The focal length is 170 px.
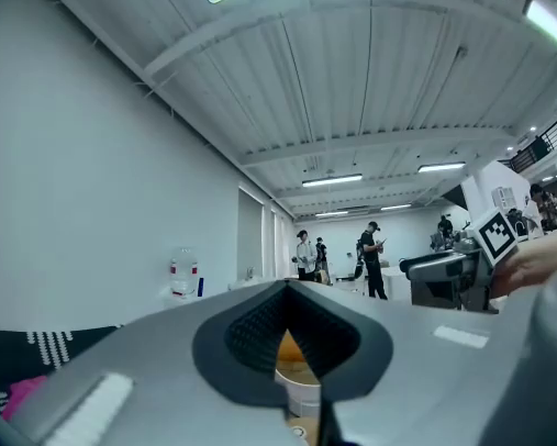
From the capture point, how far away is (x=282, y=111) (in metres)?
1.772

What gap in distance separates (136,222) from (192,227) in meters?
0.679

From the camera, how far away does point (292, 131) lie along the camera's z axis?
2.139m

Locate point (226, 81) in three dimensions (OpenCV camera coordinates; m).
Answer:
(-0.552, -1.431, 1.312)

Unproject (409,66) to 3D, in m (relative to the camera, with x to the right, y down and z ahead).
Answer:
(1.342, -1.556, 0.961)

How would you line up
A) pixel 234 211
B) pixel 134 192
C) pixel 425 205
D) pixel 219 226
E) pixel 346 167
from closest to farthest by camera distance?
pixel 134 192 < pixel 219 226 < pixel 234 211 < pixel 346 167 < pixel 425 205

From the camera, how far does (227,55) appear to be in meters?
1.027

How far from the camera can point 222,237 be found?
2.360m

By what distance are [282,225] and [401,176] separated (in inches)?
138.63

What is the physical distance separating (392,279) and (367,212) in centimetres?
217.3

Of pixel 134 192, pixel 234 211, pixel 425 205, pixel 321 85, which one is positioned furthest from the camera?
pixel 425 205

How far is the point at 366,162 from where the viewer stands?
9.697 feet

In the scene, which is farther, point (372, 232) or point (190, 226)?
point (372, 232)

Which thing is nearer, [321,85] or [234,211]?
[321,85]

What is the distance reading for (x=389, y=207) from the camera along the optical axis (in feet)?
14.248

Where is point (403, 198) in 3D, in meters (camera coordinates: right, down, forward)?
(3.762, -0.656, 4.226)

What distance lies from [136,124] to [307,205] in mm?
4460

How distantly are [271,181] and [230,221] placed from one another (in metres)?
1.702

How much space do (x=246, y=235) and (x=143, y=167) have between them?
2.254m

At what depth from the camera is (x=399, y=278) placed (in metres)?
3.088

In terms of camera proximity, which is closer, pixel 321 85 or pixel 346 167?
pixel 321 85

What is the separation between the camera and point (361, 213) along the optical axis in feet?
15.428

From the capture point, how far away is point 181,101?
135.5cm
